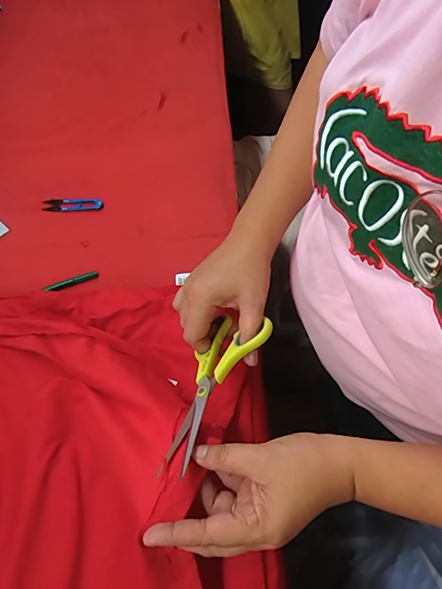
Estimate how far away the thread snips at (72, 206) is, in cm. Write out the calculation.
Opposite edges: (43, 204), (103, 204)
Real size: about 10.3 cm
Size in pixels = 103 - 43 = 60 px
Focal length: about 370 px
Distance = focal length * real size / size in pixels = 370 * 10.3 / 60 = 63.5 cm
